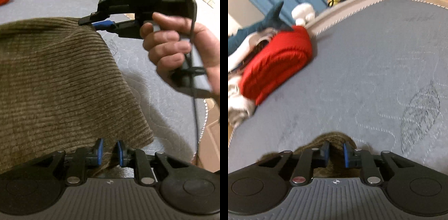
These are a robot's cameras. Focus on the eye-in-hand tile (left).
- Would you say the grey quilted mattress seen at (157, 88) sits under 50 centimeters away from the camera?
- yes
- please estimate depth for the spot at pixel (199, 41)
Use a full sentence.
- The camera is separated from the spot at pixel (199, 41) by 0.123 meters.
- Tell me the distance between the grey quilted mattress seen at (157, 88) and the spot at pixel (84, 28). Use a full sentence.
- Going straight from the grey quilted mattress seen at (157, 88) to the spot at pixel (84, 28) covers 0.268 meters.
